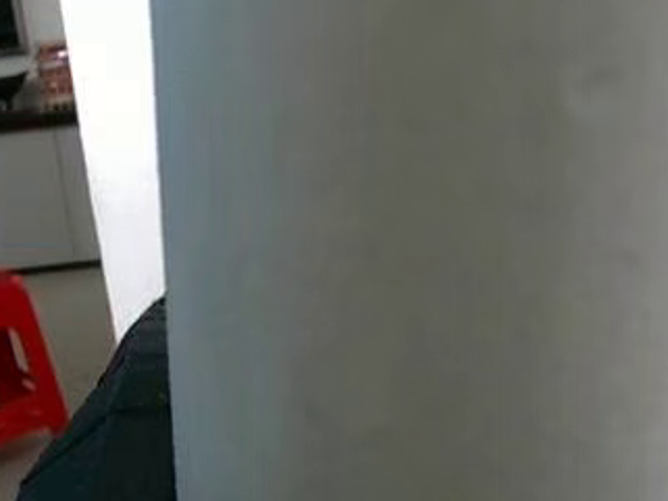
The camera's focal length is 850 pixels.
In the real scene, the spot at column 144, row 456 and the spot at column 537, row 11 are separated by 45 mm, point to point.
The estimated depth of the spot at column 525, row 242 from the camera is 53 mm.
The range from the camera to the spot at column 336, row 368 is 57 mm.
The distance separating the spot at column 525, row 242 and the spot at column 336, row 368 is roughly 15 mm.
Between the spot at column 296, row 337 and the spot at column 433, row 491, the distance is 14 mm.
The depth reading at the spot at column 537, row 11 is 48 mm.
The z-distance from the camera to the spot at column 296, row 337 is 57 mm.
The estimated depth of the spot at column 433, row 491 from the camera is 59 mm.
